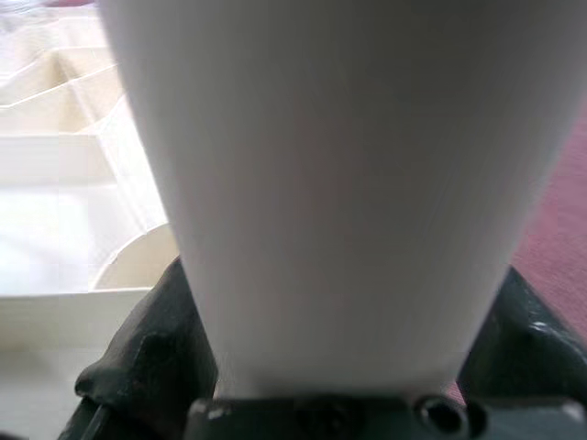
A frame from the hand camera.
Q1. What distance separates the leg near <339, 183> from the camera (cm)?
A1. 4.7

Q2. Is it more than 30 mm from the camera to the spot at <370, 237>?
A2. Yes

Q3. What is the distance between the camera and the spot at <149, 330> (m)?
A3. 0.061

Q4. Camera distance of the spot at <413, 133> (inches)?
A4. 1.7

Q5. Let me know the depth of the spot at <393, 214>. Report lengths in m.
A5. 0.049

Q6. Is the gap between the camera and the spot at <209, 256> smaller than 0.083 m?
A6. Yes

